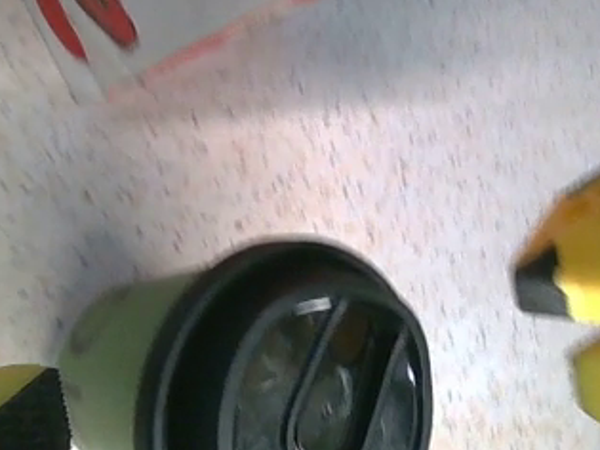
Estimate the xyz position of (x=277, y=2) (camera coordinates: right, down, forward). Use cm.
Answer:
(-0.5, -5.3, 17.2)

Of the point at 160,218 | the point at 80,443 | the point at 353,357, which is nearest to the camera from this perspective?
the point at 353,357

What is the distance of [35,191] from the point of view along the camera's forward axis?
27.1 centimetres

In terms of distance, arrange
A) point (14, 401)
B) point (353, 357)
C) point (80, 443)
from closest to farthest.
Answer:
point (14, 401), point (353, 357), point (80, 443)

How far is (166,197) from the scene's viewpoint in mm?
302

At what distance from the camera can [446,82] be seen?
0.410 m

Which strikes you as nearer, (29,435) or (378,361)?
(29,435)

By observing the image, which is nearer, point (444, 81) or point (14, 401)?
point (14, 401)

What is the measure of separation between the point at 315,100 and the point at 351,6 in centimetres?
5.8

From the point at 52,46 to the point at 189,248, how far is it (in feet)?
0.314

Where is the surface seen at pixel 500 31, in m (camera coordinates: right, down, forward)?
(0.124, -0.119, 0.444)

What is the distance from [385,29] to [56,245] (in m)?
0.204

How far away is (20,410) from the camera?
0.284 feet

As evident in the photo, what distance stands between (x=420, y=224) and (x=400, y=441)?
195mm

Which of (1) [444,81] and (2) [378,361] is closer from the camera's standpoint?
(2) [378,361]

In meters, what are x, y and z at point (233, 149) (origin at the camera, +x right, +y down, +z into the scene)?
(-0.029, -0.033, 0.322)

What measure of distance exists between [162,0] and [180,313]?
8.5cm

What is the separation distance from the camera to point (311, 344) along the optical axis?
0.190 metres

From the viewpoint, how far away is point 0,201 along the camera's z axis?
0.864 feet

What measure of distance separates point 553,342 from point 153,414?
33.0 centimetres

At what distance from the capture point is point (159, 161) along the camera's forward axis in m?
0.301

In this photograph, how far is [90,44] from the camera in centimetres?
24.8

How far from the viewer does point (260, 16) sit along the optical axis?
18.3cm
